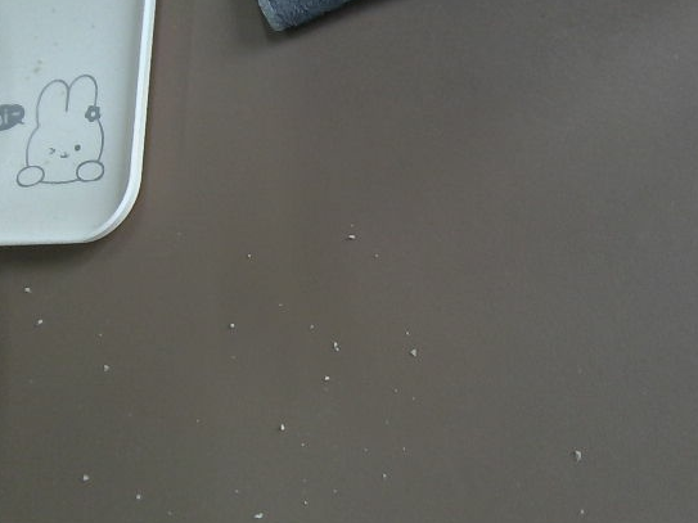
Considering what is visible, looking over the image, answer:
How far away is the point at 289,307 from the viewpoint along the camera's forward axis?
28.2cm

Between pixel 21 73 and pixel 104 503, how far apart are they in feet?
0.82

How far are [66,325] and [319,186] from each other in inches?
6.20

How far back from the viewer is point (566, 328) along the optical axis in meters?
0.24

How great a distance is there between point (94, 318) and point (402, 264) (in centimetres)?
16.8

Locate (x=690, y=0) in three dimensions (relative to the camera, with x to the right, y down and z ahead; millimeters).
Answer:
(144, -110, 245)

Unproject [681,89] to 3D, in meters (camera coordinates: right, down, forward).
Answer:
(0.138, -0.071, 0.241)

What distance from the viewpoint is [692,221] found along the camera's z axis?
0.765 ft

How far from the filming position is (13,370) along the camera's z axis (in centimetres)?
32.8

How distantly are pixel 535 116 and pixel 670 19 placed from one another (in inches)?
2.66

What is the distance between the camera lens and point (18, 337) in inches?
13.00

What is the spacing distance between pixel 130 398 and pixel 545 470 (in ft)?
0.66

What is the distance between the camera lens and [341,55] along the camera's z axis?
0.961 ft

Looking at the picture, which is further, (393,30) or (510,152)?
(393,30)

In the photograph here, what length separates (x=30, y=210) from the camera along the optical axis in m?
0.34

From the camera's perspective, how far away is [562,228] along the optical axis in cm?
24.9

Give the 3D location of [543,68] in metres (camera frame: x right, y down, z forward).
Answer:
(0.086, -0.086, 0.260)

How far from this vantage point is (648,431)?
0.23 metres

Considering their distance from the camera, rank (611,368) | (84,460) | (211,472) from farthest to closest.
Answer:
(84,460)
(211,472)
(611,368)

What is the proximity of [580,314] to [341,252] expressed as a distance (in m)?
0.11

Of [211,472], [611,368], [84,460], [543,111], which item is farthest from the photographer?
[84,460]

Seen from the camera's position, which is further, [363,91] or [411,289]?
[363,91]

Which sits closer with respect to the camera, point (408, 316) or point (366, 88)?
point (408, 316)
